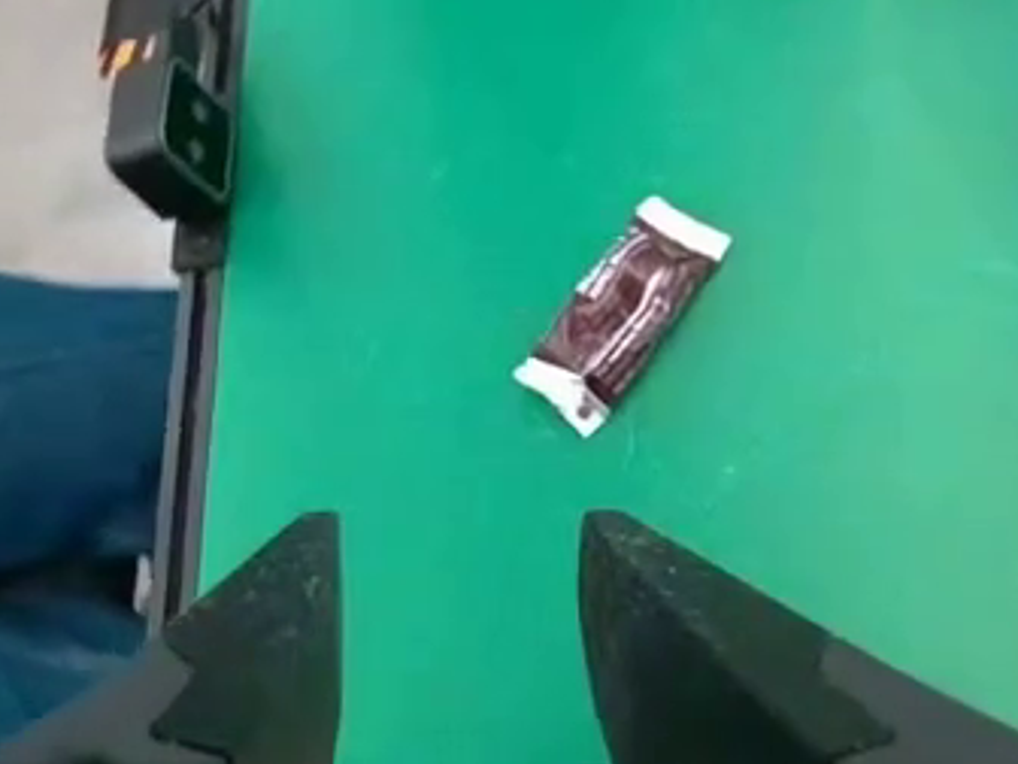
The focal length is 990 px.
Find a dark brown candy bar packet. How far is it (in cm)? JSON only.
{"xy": [580, 371], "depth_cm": 31.0}
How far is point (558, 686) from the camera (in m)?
0.29
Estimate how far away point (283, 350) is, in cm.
36.5
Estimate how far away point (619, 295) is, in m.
0.31
